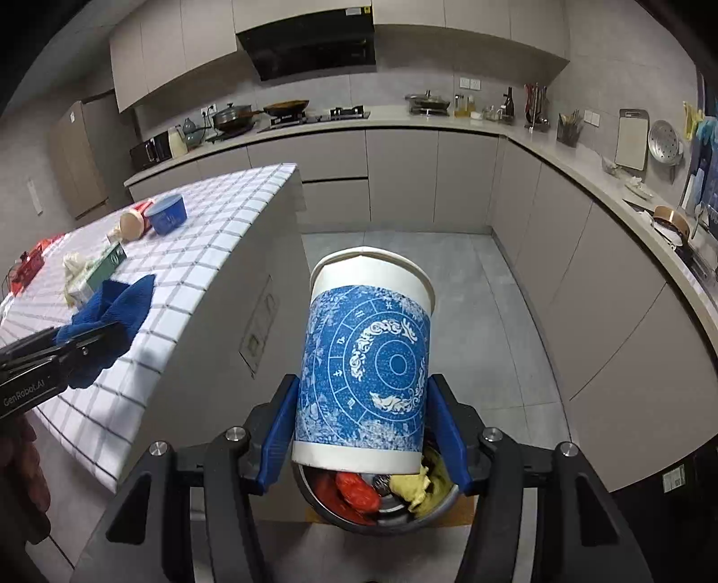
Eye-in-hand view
- Tell me the distance between the spot at [474, 89] and the spot at [461, 284]. Measure in metres. Answer in JSON.
- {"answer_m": 1.52}
- Tell me the distance between the spot at [256, 270] and the spot at [181, 367]. Measure in metres. Answer in JSON.
- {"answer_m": 0.25}
- Tell me the distance between the spot at [392, 163] and the spot at [442, 519]. Measure in metres. Answer in JSON.
- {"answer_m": 1.70}
- Compute the depth of the spot at [505, 329] in camera coordinates. Measure in metres. Answer in JSON.
- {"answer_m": 1.24}
- Please determine whether the spot at [256, 270] is closer to the camera than the spot at [474, 89]. Answer in JSON.
- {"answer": true}
